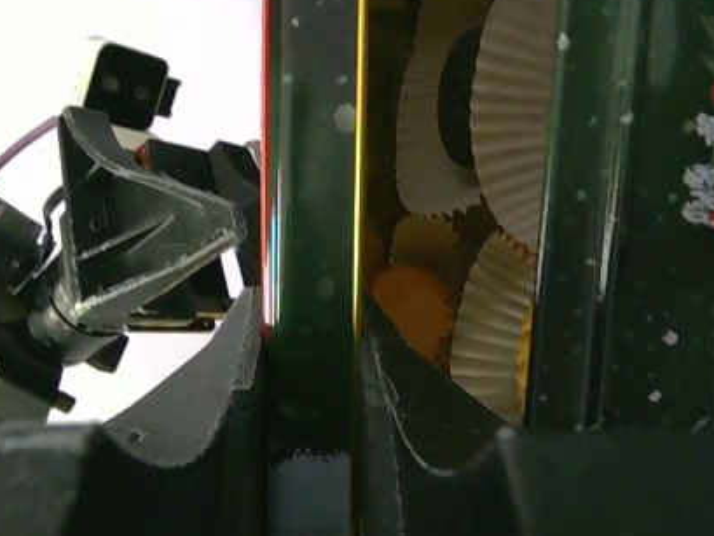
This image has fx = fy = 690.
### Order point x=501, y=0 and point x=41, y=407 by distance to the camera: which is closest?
point x=501, y=0

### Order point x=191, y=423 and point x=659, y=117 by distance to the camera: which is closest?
point x=191, y=423

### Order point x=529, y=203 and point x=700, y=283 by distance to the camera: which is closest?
point x=700, y=283

